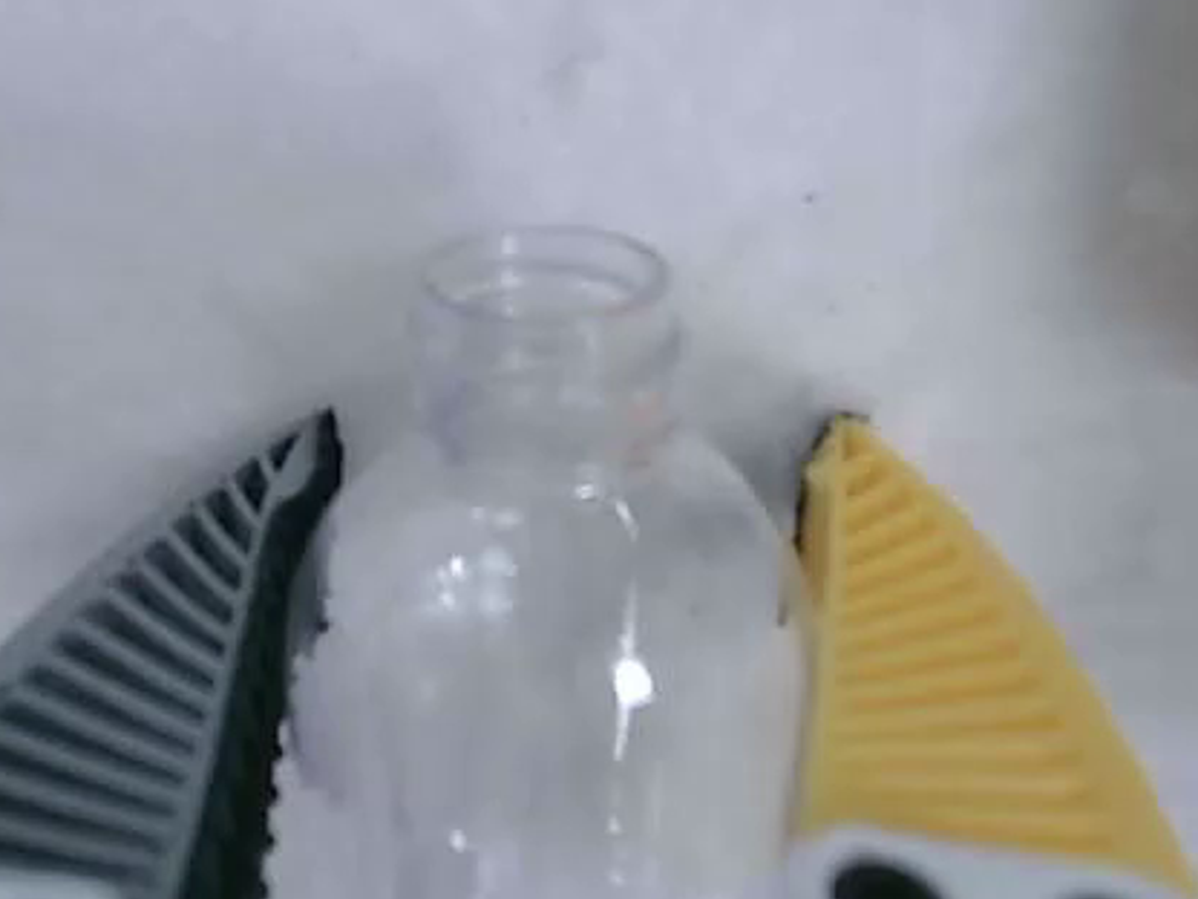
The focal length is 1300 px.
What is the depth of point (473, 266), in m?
0.114
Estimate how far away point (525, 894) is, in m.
0.117
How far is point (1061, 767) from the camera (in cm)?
10.7
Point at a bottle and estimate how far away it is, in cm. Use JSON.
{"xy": [554, 678], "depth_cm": 11.8}
